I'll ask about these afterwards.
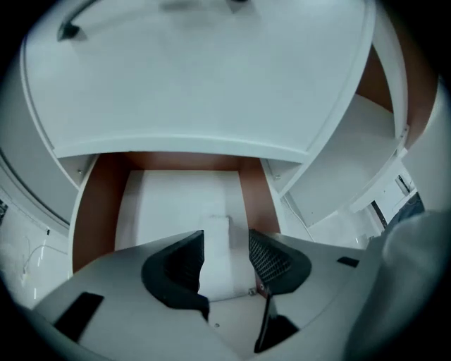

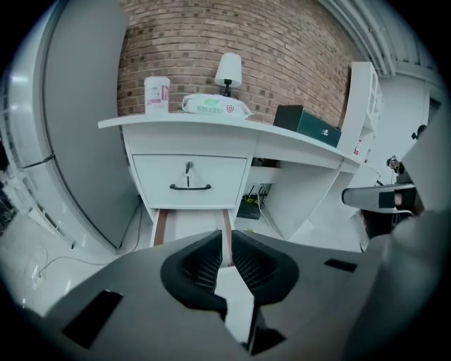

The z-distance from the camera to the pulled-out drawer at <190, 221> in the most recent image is 47.9 cm.
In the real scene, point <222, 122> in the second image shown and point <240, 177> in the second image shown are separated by 18.1 cm, point to point.
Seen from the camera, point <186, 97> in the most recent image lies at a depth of 23.2 cm.
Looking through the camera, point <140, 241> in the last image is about 58.2 cm away.
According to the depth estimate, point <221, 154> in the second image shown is 26.4 cm from the camera.
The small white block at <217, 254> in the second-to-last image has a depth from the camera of 17.9 cm.
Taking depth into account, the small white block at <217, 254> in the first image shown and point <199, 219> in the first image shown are 7.9 cm apart.
